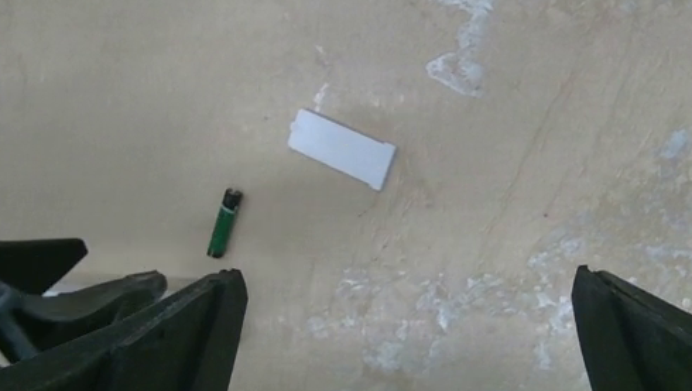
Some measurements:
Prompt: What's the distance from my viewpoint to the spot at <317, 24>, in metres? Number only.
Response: 0.342

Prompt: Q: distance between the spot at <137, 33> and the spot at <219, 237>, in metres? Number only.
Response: 0.138

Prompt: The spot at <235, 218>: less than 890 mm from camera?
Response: Yes

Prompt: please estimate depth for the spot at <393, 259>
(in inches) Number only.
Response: 13.6

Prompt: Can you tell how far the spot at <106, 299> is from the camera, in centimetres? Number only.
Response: 27.9

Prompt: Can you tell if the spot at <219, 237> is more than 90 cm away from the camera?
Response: No

